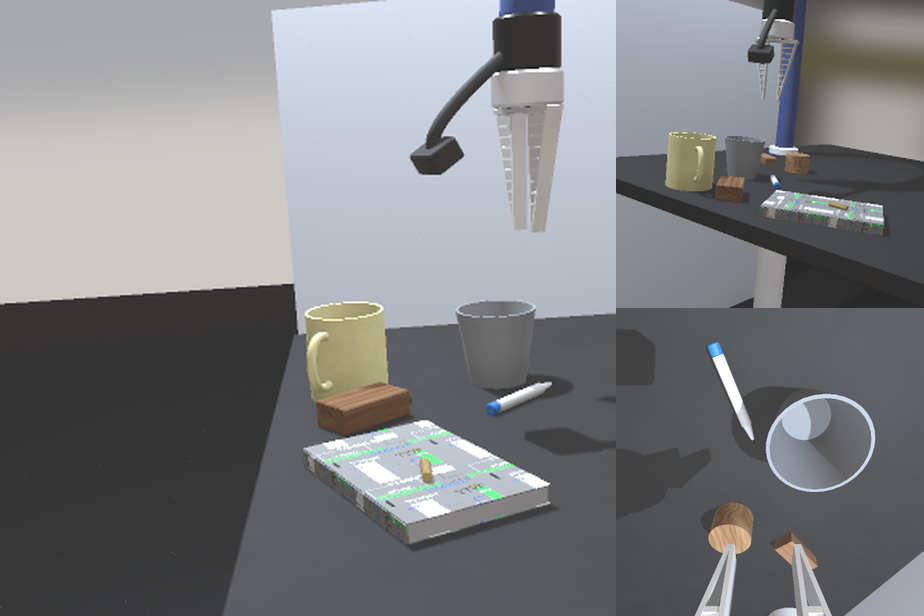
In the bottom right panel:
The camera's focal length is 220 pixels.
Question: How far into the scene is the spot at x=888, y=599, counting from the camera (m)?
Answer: 0.634 m

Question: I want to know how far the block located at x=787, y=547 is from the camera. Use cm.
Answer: 34.0 cm

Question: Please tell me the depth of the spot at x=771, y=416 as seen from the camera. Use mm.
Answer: 258 mm

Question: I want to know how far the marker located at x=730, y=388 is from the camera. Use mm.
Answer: 230 mm

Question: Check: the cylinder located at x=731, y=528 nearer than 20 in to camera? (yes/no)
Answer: Yes

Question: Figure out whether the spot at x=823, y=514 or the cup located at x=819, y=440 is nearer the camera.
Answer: The cup located at x=819, y=440

